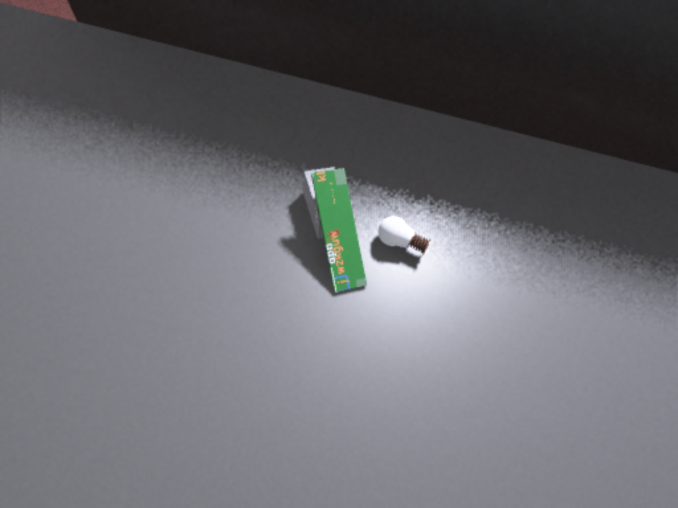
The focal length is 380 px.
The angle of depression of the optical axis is 59 degrees.
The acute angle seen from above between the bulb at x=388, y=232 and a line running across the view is 26 degrees.
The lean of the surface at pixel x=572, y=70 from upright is 0 degrees.
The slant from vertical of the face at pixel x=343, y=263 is 62 degrees.
